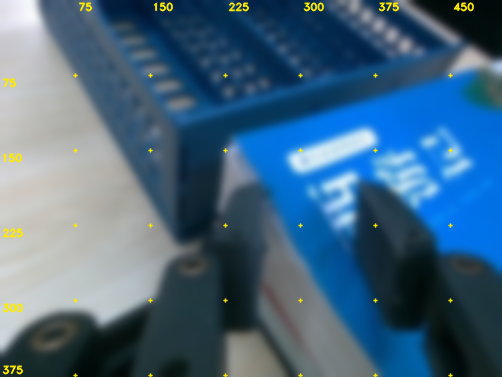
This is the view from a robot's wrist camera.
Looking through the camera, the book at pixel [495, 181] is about 152 mm away.
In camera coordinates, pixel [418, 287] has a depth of 72 mm.
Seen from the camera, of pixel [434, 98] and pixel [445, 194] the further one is pixel [434, 98].
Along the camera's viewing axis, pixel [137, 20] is 341 mm out.
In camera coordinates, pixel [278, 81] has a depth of 208 mm.
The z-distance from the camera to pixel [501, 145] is 167 mm.
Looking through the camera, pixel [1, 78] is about 269 mm away.
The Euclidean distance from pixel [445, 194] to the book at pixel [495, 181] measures 38 mm.
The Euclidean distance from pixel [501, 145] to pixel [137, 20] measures 330 mm.
